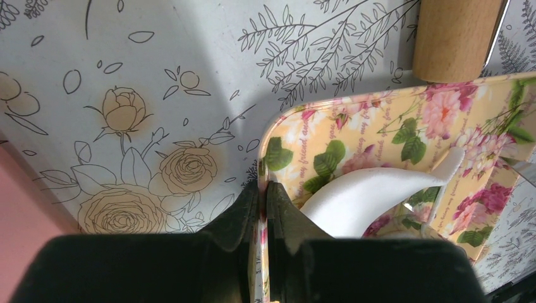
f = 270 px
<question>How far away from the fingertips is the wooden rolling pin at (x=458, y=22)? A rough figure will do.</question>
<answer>0.12 m</answer>
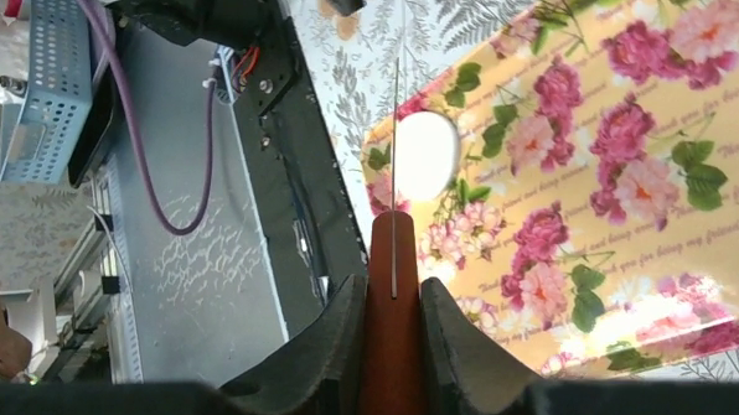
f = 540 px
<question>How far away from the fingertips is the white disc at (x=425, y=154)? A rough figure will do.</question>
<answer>0.24 m</answer>
